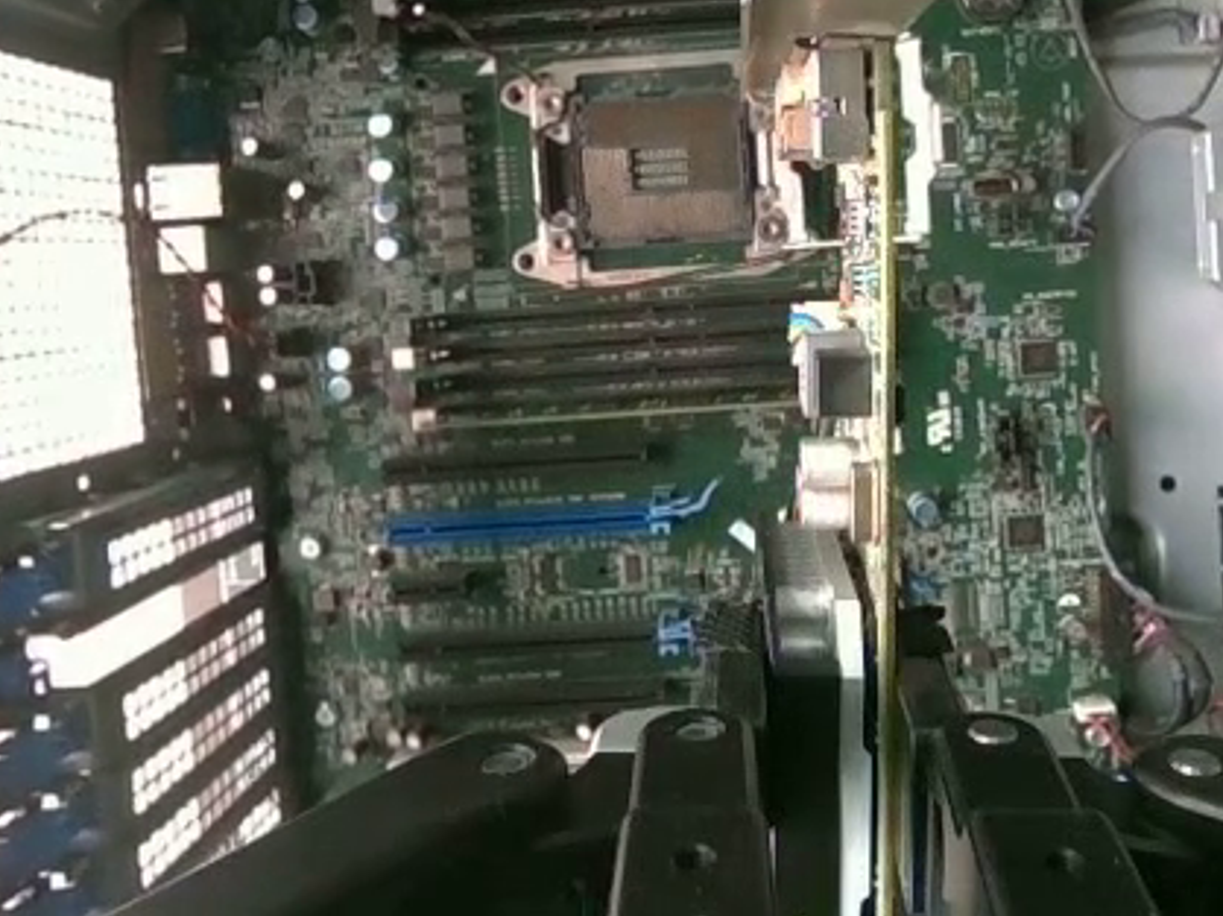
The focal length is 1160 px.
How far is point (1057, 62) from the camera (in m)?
0.386
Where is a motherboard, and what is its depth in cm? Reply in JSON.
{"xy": [566, 291], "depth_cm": 38.9}
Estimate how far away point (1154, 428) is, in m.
0.402
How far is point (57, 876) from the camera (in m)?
0.287
